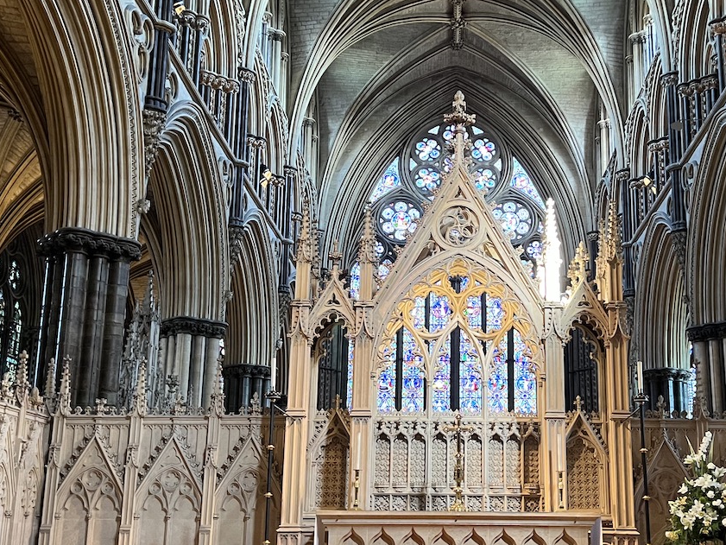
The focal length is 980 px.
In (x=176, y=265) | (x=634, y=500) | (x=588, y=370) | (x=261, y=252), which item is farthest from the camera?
(x=588, y=370)

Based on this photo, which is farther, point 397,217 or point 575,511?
point 397,217

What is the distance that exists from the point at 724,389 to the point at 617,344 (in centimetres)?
948

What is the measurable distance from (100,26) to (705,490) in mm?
10788

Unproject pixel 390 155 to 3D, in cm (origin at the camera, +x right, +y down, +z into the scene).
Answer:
(102, -424, 3558)

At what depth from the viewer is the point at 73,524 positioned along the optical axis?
12.7 m

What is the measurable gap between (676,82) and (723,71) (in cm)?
341

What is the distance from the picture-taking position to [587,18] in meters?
28.1

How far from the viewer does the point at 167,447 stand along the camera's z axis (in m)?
12.8

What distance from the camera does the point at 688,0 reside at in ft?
67.8

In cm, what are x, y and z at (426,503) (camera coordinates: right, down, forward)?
(72, 260, 1101)

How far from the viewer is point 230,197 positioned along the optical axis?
73.1 feet

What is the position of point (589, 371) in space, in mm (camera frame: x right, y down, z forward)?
(7272, 3192, 31013)

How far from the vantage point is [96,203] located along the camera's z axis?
15188 mm

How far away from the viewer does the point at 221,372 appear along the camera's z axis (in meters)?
23.4

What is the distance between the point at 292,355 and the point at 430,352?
1.62 m

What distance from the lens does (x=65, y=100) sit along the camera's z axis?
1482cm

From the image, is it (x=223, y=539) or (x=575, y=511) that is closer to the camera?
(x=575, y=511)

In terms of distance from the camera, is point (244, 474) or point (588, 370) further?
point (588, 370)

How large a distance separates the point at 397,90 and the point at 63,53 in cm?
2119

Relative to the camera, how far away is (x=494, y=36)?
105 feet

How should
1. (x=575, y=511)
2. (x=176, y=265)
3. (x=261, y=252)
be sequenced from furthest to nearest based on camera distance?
(x=261, y=252) → (x=176, y=265) → (x=575, y=511)

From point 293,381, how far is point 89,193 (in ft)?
18.2
